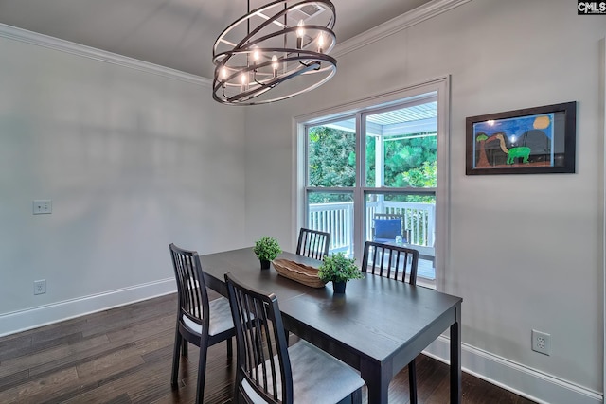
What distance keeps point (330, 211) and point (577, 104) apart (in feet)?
7.24

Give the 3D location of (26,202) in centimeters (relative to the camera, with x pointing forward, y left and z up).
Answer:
(274, 264, -1)

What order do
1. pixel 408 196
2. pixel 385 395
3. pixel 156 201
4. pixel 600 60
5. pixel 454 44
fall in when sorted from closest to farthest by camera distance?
pixel 385 395 < pixel 600 60 < pixel 454 44 < pixel 408 196 < pixel 156 201

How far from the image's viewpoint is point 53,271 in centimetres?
288

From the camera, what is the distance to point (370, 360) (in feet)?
3.37

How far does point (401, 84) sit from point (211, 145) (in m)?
2.60

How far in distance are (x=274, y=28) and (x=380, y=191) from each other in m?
1.74

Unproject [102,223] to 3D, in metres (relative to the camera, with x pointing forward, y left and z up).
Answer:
(3.15, 2.19, -0.24)

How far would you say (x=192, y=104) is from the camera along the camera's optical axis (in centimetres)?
377

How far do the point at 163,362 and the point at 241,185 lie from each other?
8.31 ft

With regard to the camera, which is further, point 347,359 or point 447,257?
point 447,257

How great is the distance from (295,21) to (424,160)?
156 centimetres

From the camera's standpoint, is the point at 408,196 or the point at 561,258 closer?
the point at 561,258

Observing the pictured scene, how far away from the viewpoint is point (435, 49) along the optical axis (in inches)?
87.8

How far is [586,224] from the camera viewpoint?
164 cm

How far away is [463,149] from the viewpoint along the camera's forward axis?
211 cm

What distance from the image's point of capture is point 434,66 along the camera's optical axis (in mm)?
2240

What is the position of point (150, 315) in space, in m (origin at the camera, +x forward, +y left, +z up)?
(3.03, 1.61, -1.20)

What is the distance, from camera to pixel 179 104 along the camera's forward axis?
144 inches

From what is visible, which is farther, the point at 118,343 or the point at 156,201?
the point at 156,201

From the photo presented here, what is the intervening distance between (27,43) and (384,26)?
3293 mm

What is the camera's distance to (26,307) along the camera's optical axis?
9.01ft

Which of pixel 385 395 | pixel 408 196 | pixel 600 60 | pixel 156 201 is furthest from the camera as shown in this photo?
pixel 156 201
